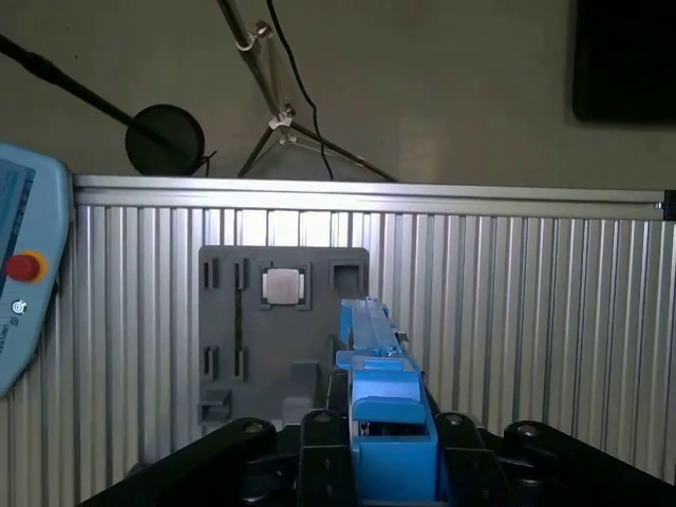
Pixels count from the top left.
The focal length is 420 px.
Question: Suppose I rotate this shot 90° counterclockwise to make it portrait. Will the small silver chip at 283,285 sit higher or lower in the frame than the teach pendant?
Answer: higher

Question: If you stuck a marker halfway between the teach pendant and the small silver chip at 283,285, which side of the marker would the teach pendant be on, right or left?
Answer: left

